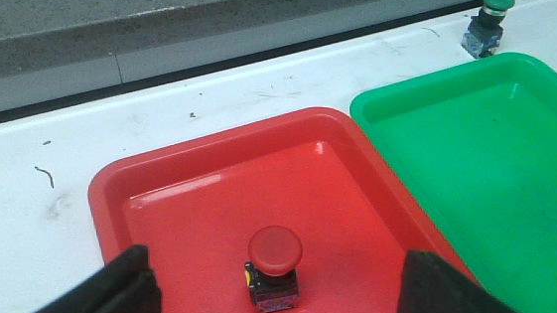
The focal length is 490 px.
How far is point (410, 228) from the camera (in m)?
0.422
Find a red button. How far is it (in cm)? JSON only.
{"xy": [275, 247], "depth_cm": 34.0}
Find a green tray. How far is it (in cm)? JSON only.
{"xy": [493, 140], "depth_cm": 53.1}
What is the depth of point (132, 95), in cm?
54.9
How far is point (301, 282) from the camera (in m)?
0.407
